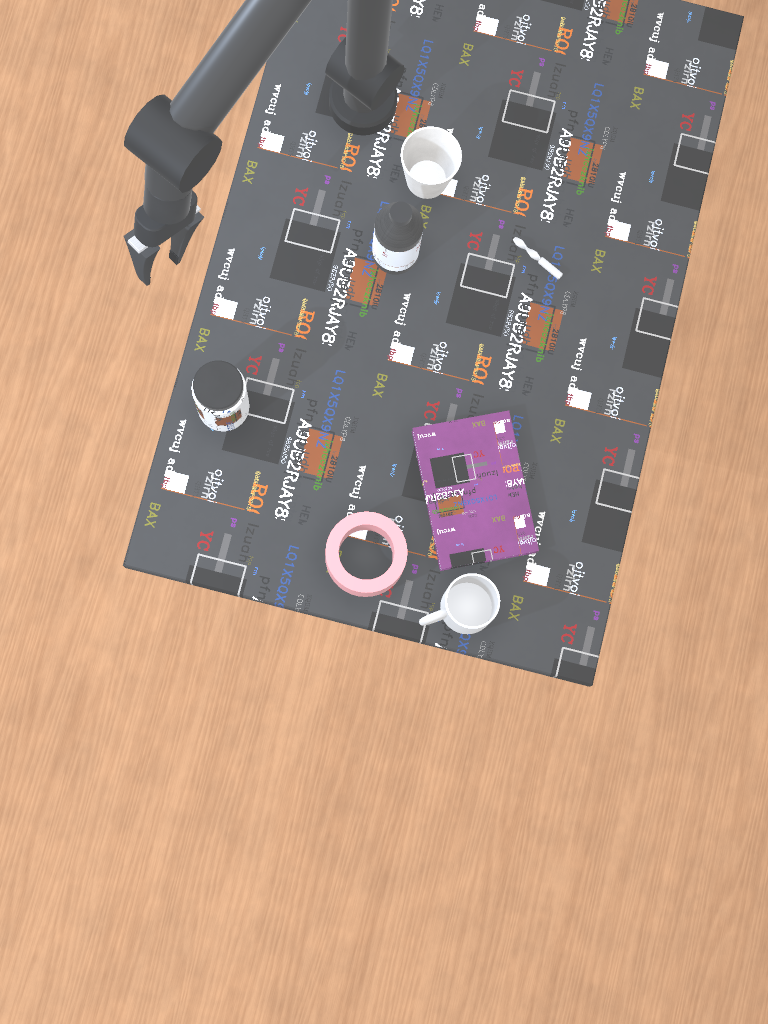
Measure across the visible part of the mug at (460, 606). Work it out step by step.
True size: about 7.2 cm
Opposite edges: (445, 593), (484, 627)
Apparent size = sqrt((484 - 445)^2 + (627 - 593)^2) = 52 px
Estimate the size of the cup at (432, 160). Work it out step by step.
True size: about 9.4 cm
Opposite edges: (424, 127), (440, 193)
Apparent size = sqrt((440 - 424)^2 + (193 - 127)^2) = 68 px
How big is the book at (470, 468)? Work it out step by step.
True size: about 20.4 cm
Opposite edges: (460, 419), (489, 561)
Apparent size = sqrt((489 - 460)^2 + (561 - 419)^2) = 145 px
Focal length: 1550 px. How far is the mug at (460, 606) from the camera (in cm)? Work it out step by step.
Depth = focal length * true size / apparent size = 1550 * 7.2 / 52 = 214.6 cm
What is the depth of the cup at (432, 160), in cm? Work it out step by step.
Depth = focal length * true size / apparent size = 1550 * 9.4 / 68 = 214.3 cm
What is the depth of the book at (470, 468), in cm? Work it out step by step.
Depth = focal length * true size / apparent size = 1550 * 20.4 / 145 = 218.1 cm
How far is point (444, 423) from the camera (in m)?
2.18
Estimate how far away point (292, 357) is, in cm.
220.7
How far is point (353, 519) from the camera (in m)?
2.12
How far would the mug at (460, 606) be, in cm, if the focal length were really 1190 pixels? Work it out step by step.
Depth = focal length * true size / apparent size = 1190 * 7.2 / 52 = 164.8 cm
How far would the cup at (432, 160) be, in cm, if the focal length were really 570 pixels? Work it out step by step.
Depth = focal length * true size / apparent size = 570 * 9.4 / 68 = 78.8 cm
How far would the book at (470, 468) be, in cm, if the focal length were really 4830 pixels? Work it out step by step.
Depth = focal length * true size / apparent size = 4830 * 20.4 / 145 = 679.5 cm
